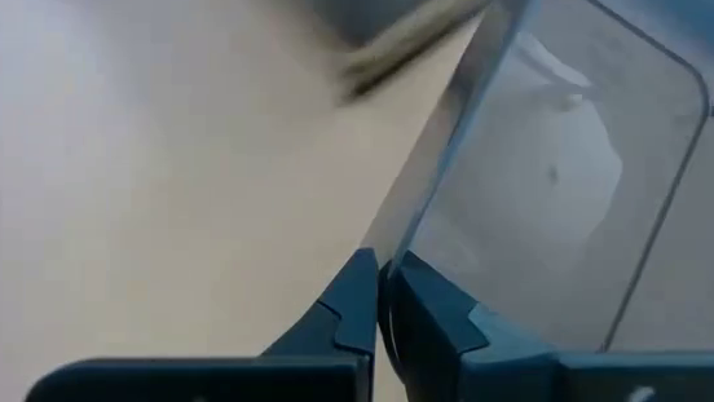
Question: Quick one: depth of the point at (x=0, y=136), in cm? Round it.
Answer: ~31 centimeters

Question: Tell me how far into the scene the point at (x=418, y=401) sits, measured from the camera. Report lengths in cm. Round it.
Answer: ~8 centimeters

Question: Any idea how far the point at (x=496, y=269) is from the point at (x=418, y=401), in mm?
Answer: ~122 millimeters

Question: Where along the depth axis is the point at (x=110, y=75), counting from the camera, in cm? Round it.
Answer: ~33 centimeters

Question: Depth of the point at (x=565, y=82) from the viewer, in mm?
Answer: ~213 millimeters

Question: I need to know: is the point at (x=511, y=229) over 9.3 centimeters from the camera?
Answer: yes

